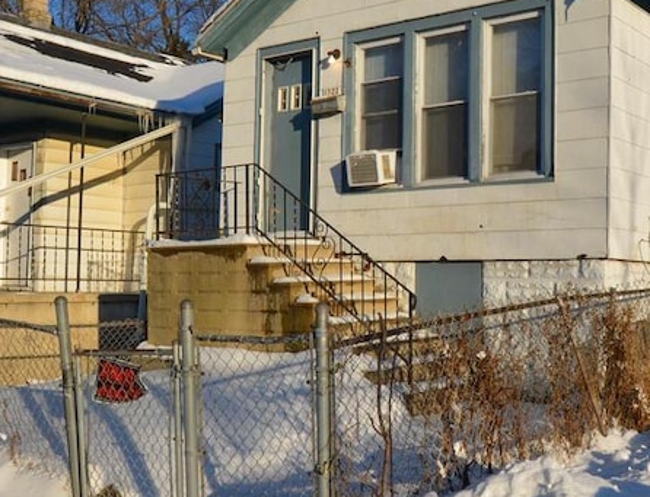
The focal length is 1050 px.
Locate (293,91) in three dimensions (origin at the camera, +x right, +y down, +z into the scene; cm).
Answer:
(-38, -194, 1283)

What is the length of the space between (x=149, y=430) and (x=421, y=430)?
8.28 feet

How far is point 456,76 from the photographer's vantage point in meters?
11.1

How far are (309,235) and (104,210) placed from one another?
5789mm

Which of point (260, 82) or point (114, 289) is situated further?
point (114, 289)

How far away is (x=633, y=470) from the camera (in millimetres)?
6087

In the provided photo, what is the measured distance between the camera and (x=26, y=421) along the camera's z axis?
8792 millimetres

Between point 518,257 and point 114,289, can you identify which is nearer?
point 518,257

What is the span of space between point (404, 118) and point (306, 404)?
4.55 metres

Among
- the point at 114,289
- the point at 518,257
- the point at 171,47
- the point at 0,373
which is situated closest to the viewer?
the point at 518,257

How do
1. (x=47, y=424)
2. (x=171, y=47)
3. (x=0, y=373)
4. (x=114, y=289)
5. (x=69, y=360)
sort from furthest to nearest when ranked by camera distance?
(x=171, y=47) → (x=114, y=289) → (x=0, y=373) → (x=47, y=424) → (x=69, y=360)

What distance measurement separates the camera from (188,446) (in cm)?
579

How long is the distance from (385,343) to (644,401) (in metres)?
2.49

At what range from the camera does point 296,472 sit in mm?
6798

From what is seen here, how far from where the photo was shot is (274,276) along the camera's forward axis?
35.7 ft

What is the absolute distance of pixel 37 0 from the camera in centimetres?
2321

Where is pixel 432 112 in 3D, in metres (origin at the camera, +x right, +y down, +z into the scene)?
(1.17, -1.49, 11.32)

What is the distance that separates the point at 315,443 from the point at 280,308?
5519mm

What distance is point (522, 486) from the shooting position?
17.4 ft

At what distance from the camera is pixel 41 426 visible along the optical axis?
8.54 metres

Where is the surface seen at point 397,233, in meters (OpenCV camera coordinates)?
(0.80, -0.17, 11.50)

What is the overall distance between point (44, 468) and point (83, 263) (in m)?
9.46

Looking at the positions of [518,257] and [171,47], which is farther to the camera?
[171,47]
